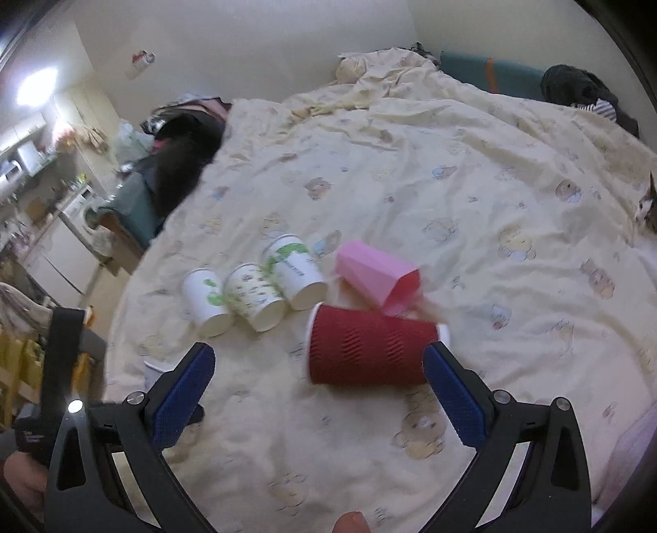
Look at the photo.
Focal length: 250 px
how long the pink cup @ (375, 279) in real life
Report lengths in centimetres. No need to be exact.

12

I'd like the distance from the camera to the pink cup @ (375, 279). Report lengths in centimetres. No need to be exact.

27

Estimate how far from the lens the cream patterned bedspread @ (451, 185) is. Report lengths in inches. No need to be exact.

15

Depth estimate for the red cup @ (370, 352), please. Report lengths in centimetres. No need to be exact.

21

